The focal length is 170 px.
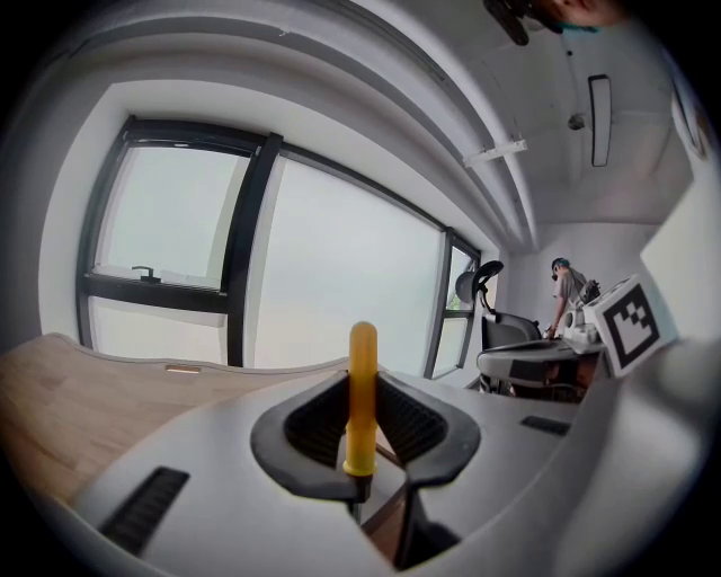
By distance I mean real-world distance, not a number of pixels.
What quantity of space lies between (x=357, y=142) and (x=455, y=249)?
1723mm

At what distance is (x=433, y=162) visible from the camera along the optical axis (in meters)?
0.99

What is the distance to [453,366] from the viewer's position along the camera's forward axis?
2.11 m

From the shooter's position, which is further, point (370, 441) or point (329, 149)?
point (329, 149)

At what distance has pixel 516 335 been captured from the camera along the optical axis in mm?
489

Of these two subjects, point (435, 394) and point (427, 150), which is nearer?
point (435, 394)

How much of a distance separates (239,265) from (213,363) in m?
0.43

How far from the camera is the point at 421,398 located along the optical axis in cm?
6.5

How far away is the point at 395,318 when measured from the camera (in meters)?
1.39

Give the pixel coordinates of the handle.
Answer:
(361, 389)

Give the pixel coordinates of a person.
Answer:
(569, 296)

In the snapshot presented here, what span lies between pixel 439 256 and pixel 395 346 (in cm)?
102.5

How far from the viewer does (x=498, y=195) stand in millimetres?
1165

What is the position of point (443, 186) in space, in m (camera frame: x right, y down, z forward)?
(0.607, -0.744, 1.064)

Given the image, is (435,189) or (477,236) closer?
(435,189)

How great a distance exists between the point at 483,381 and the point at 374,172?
1.34 meters

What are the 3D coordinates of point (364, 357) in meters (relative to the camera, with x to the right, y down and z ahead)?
(0.003, 0.045, 0.104)

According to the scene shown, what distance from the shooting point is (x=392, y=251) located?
4.282 feet

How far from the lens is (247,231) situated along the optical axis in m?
0.68
